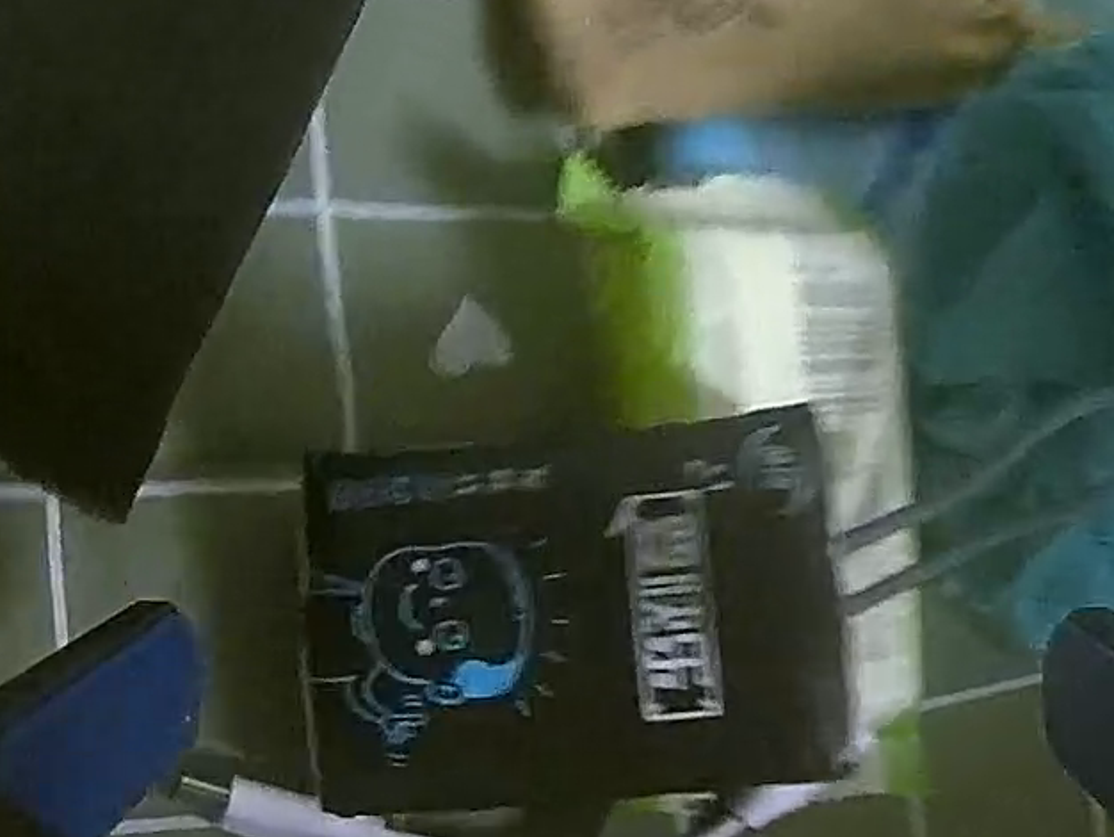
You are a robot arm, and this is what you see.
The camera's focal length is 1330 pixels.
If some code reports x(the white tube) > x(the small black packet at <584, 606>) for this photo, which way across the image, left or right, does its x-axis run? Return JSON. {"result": "right"}
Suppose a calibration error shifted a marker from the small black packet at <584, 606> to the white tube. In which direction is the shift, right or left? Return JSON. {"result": "right"}
